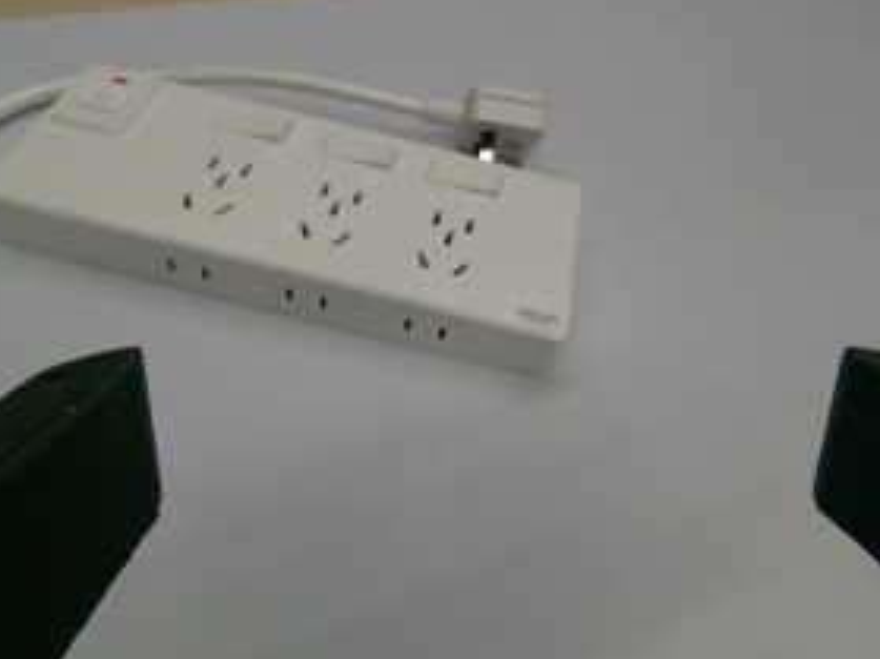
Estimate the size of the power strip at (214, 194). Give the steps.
Actual span ≈ 21.1 cm
Edge pixels: (16, 144), (572, 285)
Span in pixels = sqrt((572 - 16)^2 + (285 - 144)^2) = 574 px
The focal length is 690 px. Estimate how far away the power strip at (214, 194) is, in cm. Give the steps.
Depth = focal length * actual span / span in pixels = 690 * 21.1 / 574 = 25.4 cm
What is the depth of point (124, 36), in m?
0.337
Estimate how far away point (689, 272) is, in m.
0.296
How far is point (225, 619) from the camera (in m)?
0.190
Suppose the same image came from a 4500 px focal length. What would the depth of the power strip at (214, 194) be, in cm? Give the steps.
Depth = focal length * actual span / span in pixels = 4500 * 21.1 / 574 = 165.4 cm
